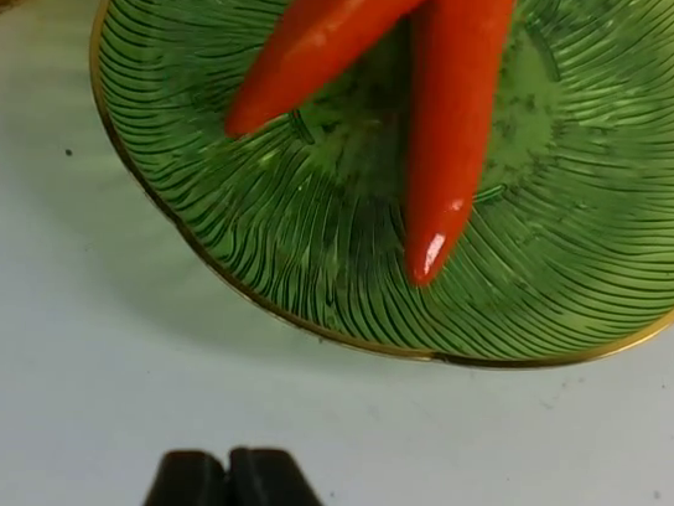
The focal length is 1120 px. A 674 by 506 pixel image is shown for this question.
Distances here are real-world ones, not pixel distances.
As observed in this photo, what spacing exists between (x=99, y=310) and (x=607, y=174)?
0.653 ft

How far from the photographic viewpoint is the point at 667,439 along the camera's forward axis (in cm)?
41.0

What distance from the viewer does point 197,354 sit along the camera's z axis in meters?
0.396

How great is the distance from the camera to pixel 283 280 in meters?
0.392

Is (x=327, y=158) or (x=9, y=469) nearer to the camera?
(x=9, y=469)

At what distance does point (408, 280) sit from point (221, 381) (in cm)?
7.7

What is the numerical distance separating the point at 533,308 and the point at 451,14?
106 mm

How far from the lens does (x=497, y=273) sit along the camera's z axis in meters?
0.421

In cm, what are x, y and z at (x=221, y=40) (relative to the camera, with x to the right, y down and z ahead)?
(-4.6, -8.4, 44.2)

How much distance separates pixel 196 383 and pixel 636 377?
156 millimetres

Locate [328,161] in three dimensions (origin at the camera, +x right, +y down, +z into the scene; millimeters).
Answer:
(-3, -35, 434)

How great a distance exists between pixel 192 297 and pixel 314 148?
78 mm

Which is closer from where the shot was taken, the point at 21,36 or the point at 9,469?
the point at 9,469

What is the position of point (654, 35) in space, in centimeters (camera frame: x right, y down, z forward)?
(12.4, -8.6, 46.5)

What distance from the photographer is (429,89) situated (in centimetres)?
40.0

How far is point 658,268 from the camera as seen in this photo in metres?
0.408

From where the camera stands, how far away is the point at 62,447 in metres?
0.374

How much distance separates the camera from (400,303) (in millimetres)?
405

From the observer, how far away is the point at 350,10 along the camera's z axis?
380mm
